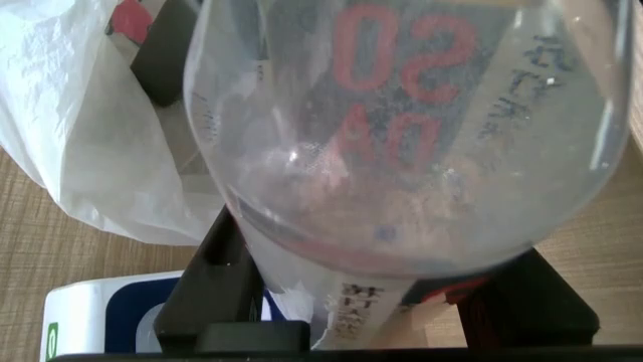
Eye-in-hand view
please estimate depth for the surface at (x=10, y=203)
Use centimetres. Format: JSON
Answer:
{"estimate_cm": 18.0}
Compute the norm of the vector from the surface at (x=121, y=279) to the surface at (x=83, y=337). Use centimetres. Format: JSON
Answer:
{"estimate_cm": 2.6}
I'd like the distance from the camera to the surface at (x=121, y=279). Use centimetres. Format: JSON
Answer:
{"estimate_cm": 15.3}
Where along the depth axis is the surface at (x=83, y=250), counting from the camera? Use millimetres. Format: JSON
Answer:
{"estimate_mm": 195}
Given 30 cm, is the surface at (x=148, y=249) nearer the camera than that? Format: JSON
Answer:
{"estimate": true}
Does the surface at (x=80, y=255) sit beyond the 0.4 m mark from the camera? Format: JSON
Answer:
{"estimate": false}
